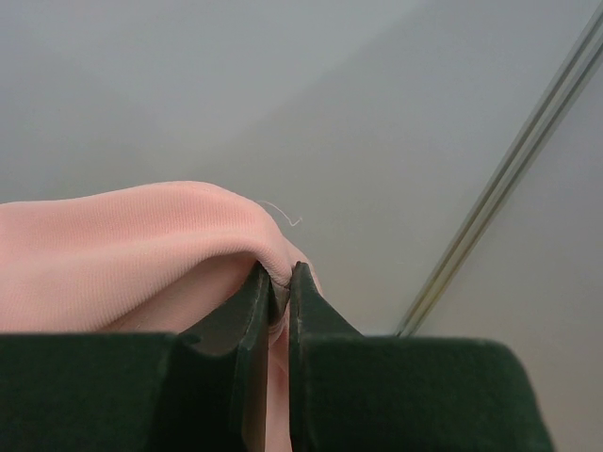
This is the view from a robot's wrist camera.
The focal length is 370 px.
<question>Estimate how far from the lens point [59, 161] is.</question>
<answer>441 mm</answer>
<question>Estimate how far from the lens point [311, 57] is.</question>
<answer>434 mm</answer>
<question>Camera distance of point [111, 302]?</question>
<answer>110 mm</answer>
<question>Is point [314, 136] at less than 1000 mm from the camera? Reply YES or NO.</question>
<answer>YES</answer>
